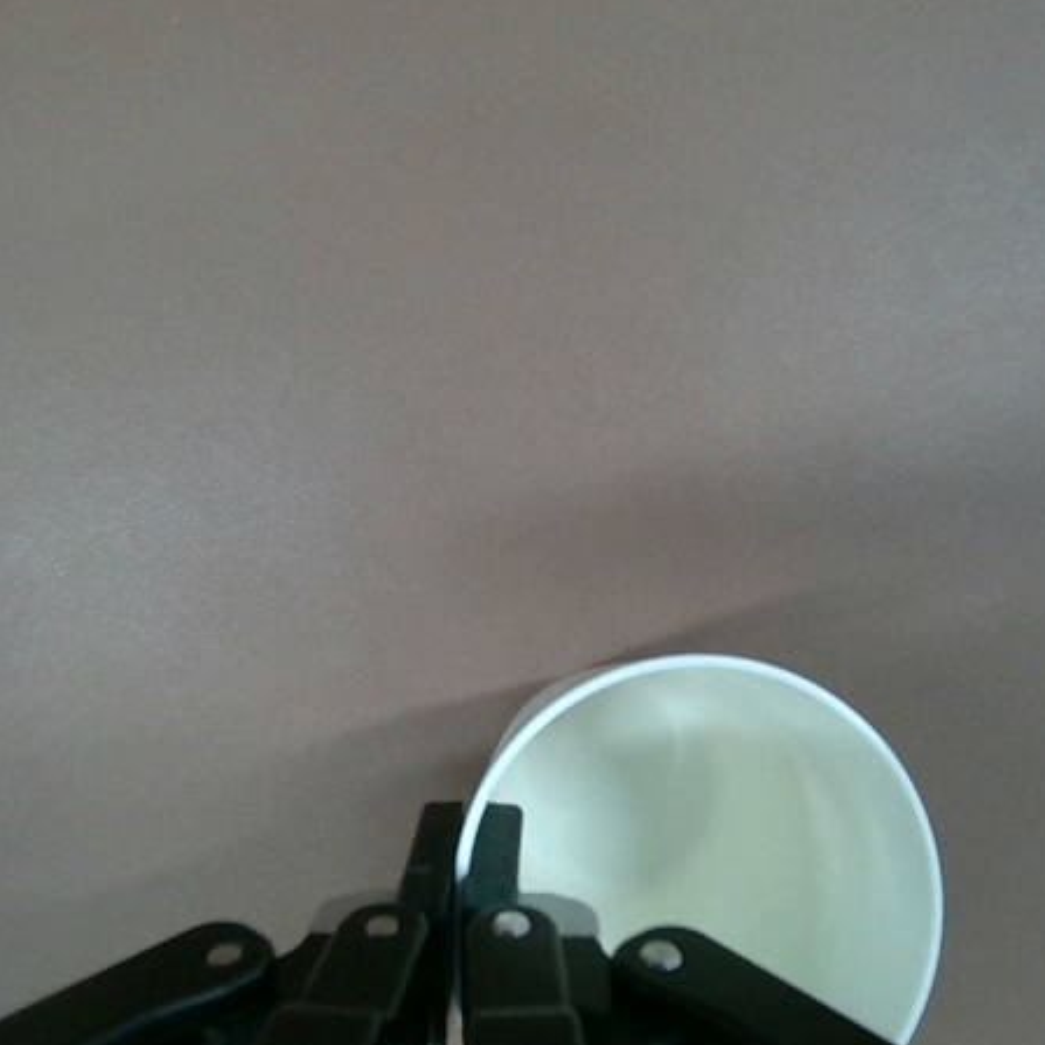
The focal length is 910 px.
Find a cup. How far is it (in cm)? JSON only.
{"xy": [700, 794], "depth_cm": 21.2}
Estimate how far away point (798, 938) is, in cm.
17.7
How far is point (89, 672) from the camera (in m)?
0.220
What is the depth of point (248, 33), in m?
0.219
